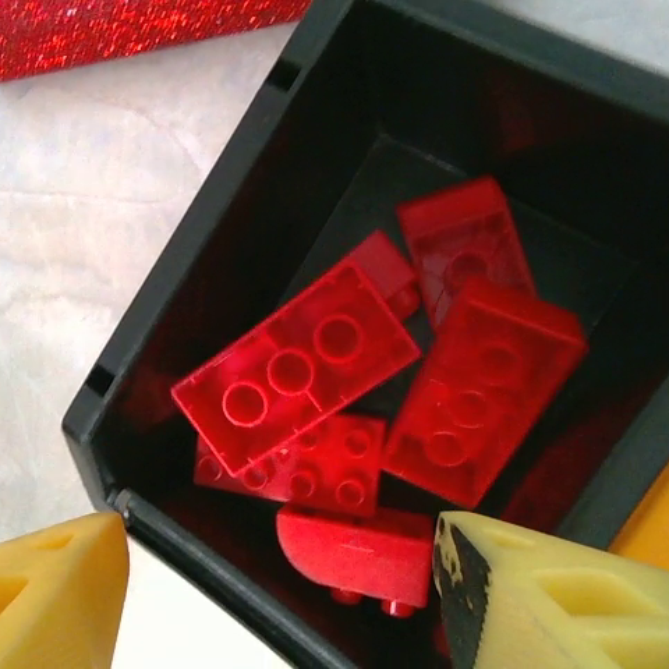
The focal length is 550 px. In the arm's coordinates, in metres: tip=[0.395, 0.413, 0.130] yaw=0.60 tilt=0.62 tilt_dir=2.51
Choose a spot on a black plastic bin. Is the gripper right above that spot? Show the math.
Black plastic bin: at (187, 279)
Where the gripper would land: (341, 475)
Error right in the picture ~ -0.030 m
Error up in the picture ~ 0.055 m
Picture right, in the arm's axes = (cos(yaw), sin(yaw)) = (cos(0.60), sin(0.60)) = (0.825, 0.565)
Picture up, in the arm's axes = (-sin(yaw), cos(yaw)) = (-0.565, 0.825)
Move = error right * picture right + error up * picture up = -0.030 * (0.825, 0.565) + 0.055 * (-0.565, 0.825) = (-0.056, 0.028) m
Target = tip + move = (0.395, 0.413) + (-0.056, 0.028) = (0.339, 0.441) m
Length of the move = sqrt((-0.056)**2 + 0.028**2) = 0.063 m
Lined up (within 0.02 m)? 0.063 >= 0.02, so no
